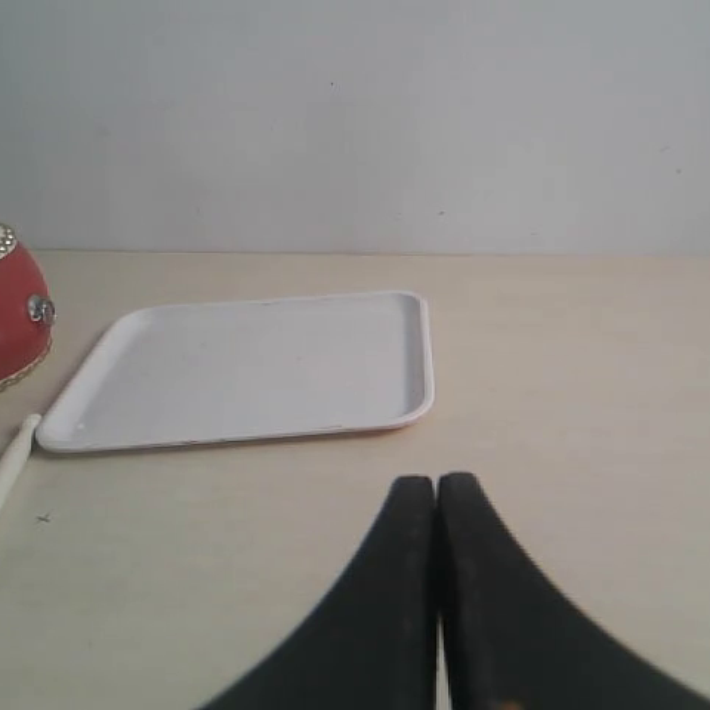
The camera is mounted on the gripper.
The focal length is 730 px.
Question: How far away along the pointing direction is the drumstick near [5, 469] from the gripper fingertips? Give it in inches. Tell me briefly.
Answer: Estimated 11.9 in.

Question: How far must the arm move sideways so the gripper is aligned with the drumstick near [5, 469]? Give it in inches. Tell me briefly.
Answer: 10.2 in left.

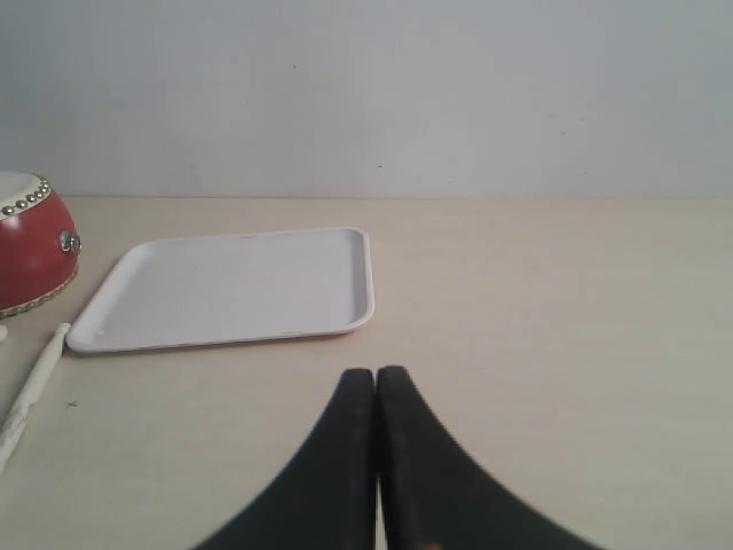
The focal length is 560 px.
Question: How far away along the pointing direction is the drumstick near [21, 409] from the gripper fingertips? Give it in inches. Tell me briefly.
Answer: Estimated 10.1 in.

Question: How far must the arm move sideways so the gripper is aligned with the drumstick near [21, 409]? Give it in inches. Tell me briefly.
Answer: 10.0 in left.

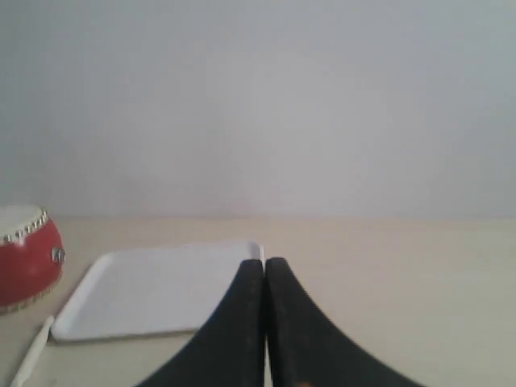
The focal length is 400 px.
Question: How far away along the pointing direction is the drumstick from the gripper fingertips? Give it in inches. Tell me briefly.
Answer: Estimated 9.4 in.

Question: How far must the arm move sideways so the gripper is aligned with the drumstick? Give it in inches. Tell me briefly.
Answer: 9.7 in left.

